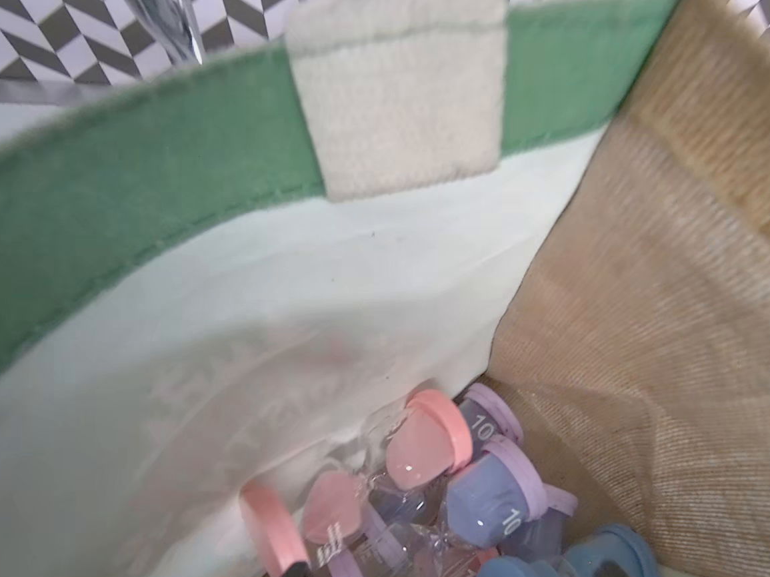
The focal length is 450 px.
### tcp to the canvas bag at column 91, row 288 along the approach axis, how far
approx. 0.5 centimeters

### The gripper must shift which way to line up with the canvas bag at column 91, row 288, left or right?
left

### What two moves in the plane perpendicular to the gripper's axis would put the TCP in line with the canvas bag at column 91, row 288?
left 5.4 centimeters / up 5.8 centimeters

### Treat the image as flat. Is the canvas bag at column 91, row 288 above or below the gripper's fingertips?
above

